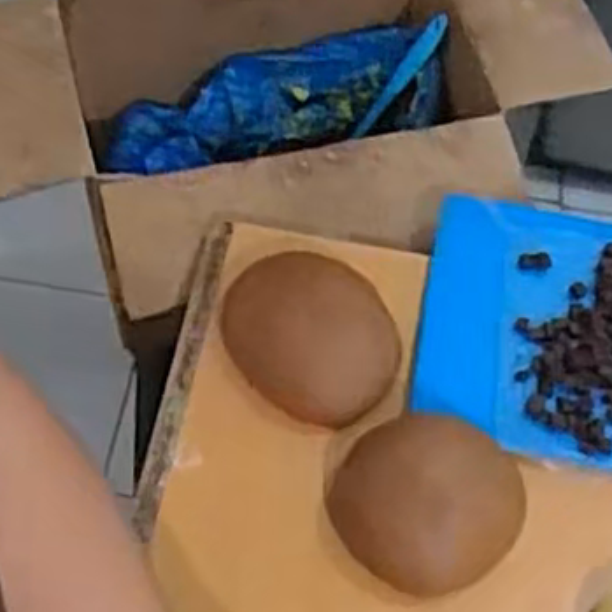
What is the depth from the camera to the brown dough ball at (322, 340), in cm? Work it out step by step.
Edge pixels: (222, 340), (401, 340)
Physical size across the view ≈ 11.6 cm
Size in pixels = 401 − 222 = 179 px
Focal length ≈ 1130 px
Depth = focal length × physical size ÷ size in pixels = 1130 × 11.6 ÷ 179 = 73.2 cm
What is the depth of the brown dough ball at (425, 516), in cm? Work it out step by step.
Edge pixels: (325, 505), (526, 505)
Physical size across the view ≈ 12.1 cm
Size in pixels = 526 − 325 = 201 px
Depth = focal length × physical size ÷ size in pixels = 1130 × 12.1 ÷ 201 = 68.0 cm
